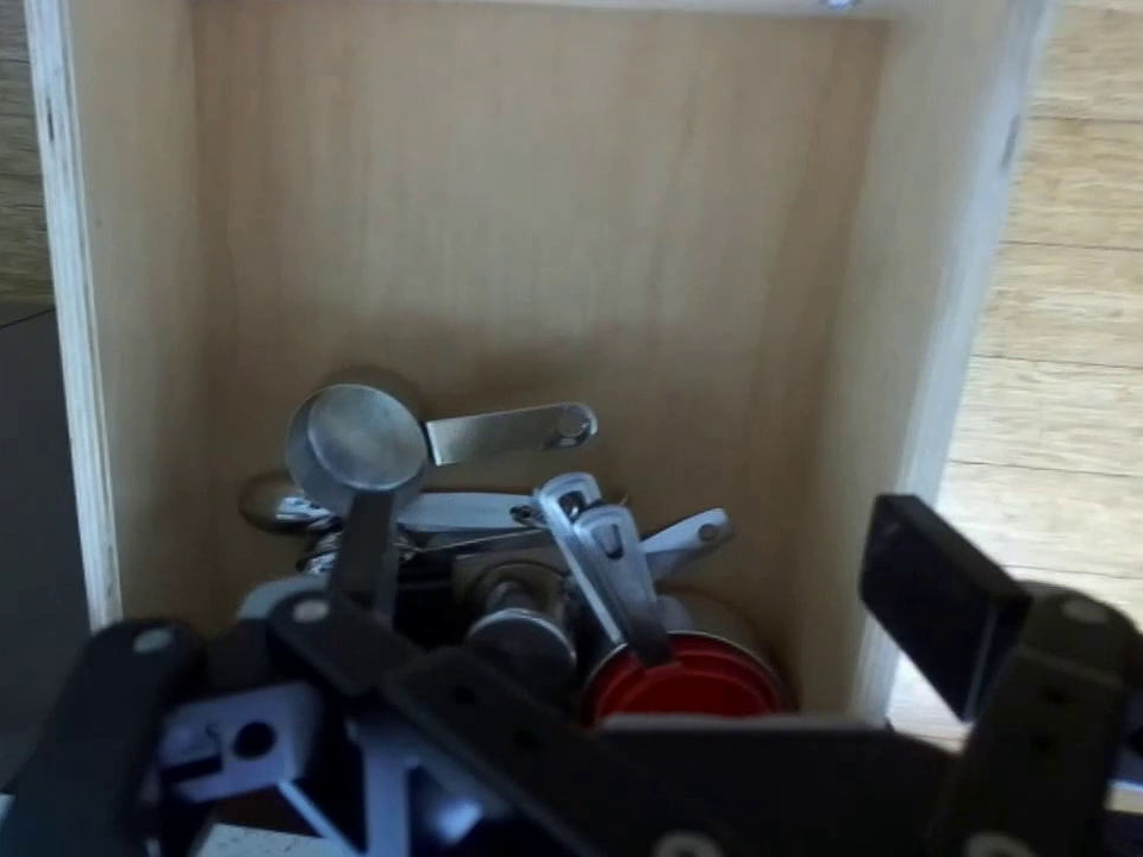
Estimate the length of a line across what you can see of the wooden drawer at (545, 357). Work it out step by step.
Real span ≈ 26.6 cm
Edges: (63, 357), (967, 357)
Span in the image = 967 - 63 = 904 px
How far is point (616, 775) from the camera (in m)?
0.078
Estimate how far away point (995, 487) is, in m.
1.055
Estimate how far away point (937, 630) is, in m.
0.137
